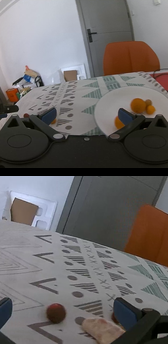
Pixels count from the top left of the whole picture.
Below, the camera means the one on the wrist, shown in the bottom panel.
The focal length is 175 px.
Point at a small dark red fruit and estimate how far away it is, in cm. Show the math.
Position in the image: (56, 313)
Edge pixels: (45, 313), (66, 313)
Size in pixels = 66 - 45 = 21 px
Real size ≈ 2.6 cm
Depth = focal length · real size / size in pixels = 175 · 2.6 / 21 = 21.7 cm
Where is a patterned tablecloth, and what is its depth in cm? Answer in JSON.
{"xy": [8, 263], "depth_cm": 29.0}
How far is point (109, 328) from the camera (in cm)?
21.6
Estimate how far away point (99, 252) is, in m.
0.440
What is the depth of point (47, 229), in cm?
166.5
